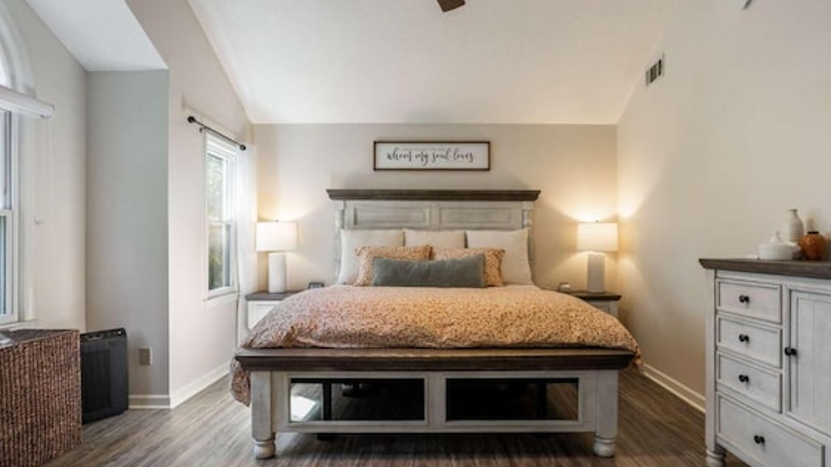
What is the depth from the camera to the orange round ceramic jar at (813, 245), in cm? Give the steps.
Opposite edges: (798, 244), (828, 244)
True size across the view: about 14.2 cm
Apparent size = 828 - 798 = 30 px
Focal length: about 430 px
Distance from the camera = focal length * true size / apparent size = 430 * 14.2 / 30 = 203.5 cm
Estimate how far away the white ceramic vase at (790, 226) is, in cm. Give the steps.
Opposite edges: (792, 208), (792, 243)
True size across the view: about 17.0 cm
Apparent size = 243 - 208 = 35 px
Distance from the camera = focal length * true size / apparent size = 430 * 17.0 / 35 = 208.9 cm
